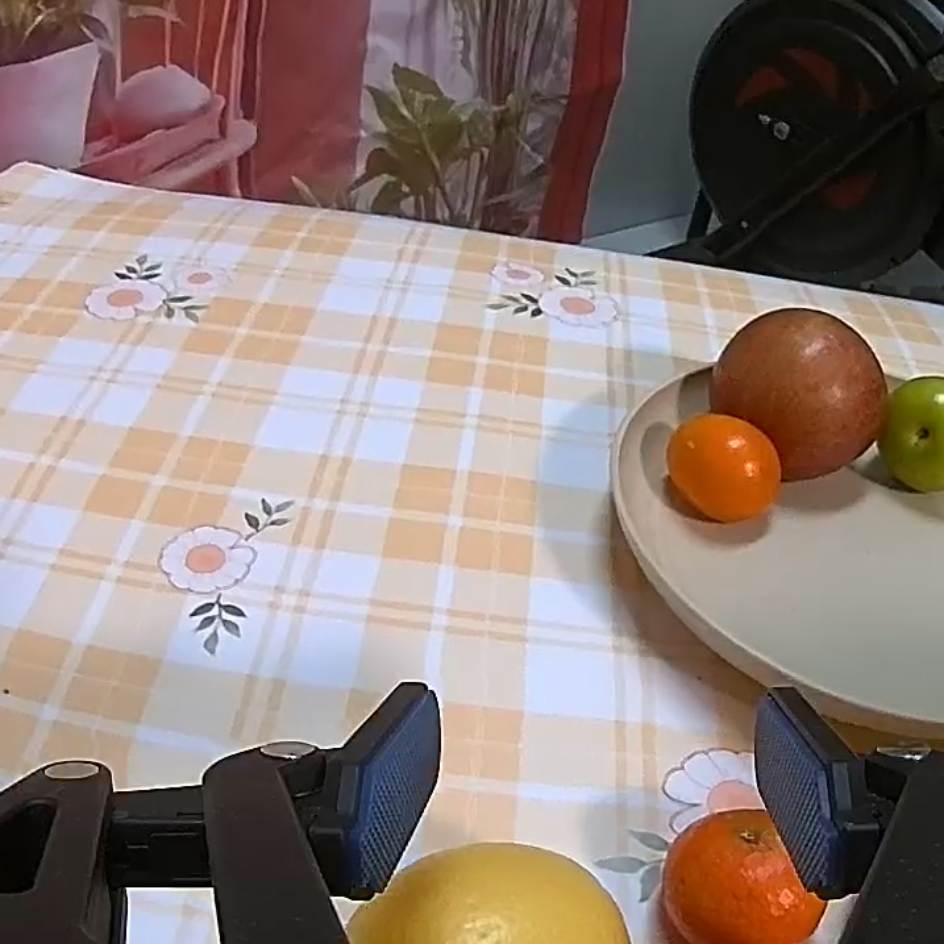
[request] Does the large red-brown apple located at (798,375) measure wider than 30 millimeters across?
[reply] yes
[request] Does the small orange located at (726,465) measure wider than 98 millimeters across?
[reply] no
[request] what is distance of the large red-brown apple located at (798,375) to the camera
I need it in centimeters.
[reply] 34.3 centimeters
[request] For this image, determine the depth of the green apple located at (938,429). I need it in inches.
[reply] 14.1 inches
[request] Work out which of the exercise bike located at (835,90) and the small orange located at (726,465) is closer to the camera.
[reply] the small orange
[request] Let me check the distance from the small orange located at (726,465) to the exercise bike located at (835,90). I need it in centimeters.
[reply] 118.3 centimeters
